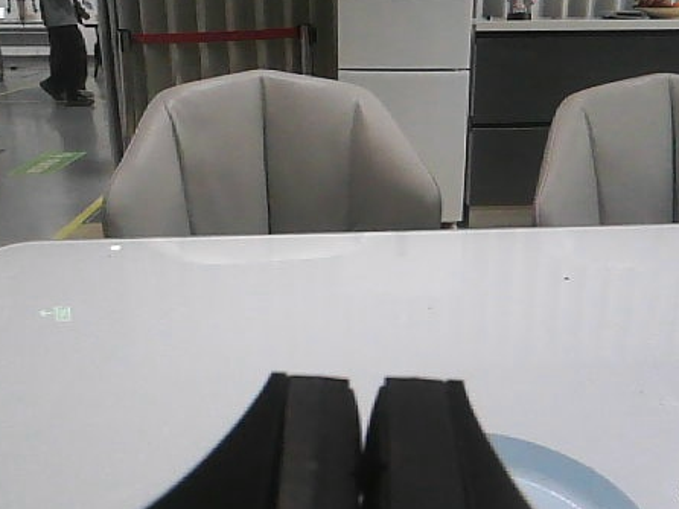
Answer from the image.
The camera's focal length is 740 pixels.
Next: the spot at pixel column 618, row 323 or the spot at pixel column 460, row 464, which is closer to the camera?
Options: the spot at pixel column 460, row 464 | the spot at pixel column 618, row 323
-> the spot at pixel column 460, row 464
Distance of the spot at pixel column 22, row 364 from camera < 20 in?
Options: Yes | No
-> No
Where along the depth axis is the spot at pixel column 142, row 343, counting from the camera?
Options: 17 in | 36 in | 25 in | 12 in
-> 25 in
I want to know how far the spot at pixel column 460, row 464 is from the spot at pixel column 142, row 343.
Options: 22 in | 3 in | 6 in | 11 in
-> 22 in
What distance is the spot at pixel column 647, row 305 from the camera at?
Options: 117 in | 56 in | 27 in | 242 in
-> 27 in
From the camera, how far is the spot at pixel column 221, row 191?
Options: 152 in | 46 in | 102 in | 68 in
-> 46 in
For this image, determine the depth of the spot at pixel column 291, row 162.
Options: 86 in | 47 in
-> 47 in
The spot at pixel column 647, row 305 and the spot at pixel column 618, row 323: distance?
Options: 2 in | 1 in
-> 2 in
